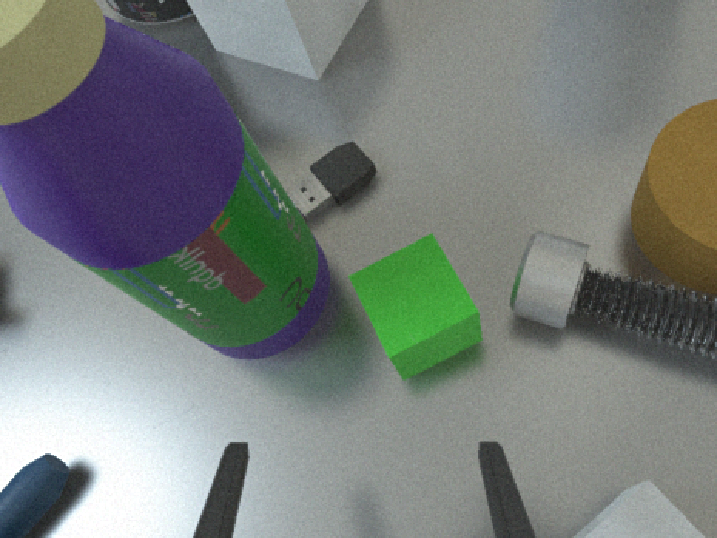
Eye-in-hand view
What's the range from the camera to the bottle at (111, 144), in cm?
about 11.0 cm
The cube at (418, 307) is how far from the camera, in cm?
about 16.7 cm
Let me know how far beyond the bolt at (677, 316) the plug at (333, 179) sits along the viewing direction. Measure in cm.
about 5.0 cm
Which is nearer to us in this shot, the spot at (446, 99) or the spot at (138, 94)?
the spot at (138, 94)
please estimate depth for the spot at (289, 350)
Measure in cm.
about 19.9 cm
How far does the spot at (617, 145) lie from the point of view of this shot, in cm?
about 20.2 cm
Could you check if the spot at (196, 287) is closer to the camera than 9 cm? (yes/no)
no
